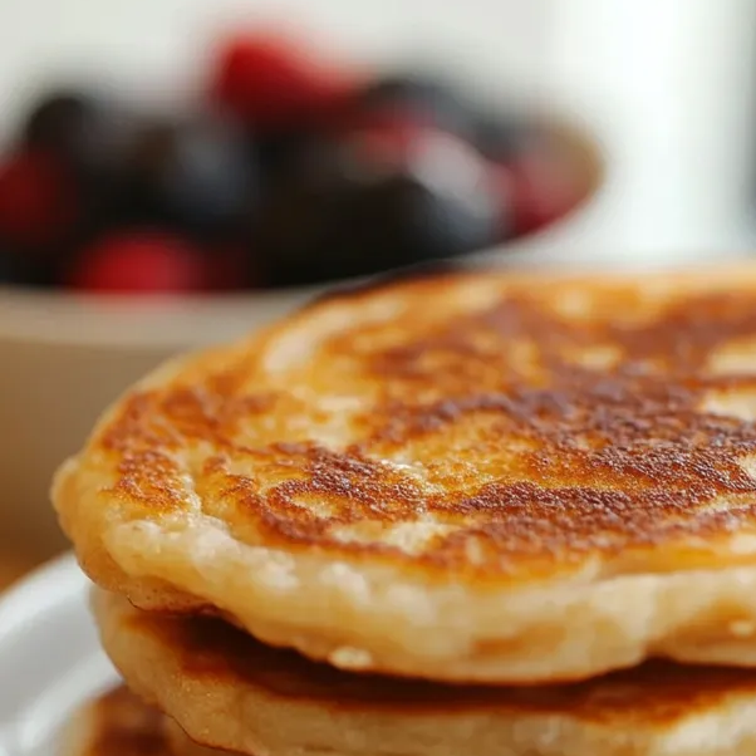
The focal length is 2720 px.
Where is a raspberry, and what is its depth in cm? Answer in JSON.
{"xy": [273, 81], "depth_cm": 43.2}
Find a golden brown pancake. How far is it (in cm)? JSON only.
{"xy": [604, 475], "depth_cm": 26.9}
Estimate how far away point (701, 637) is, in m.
0.243
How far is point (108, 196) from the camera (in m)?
0.405
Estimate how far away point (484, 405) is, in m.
0.292
